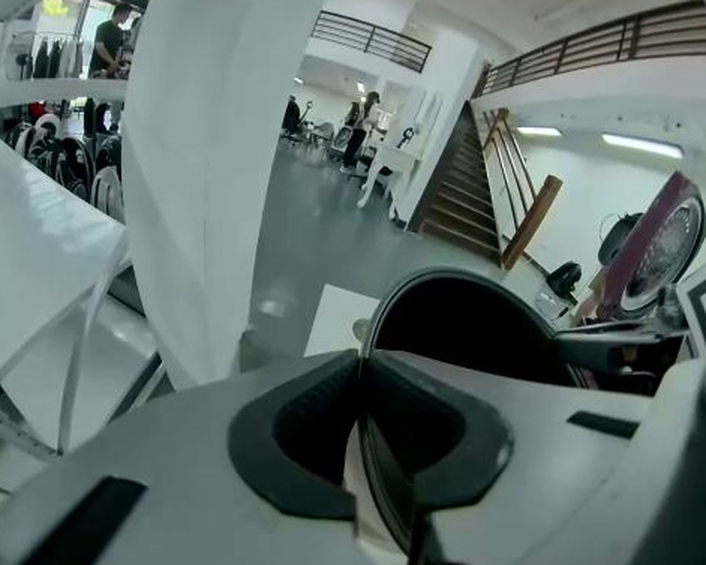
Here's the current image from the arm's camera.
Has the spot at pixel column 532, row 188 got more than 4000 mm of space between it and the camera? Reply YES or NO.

NO

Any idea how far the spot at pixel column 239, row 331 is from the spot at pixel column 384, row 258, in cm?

126

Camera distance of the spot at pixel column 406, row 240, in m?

2.18

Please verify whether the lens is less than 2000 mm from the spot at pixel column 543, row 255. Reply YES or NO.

NO

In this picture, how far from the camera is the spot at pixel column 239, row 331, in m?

0.75

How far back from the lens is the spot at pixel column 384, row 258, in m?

1.76

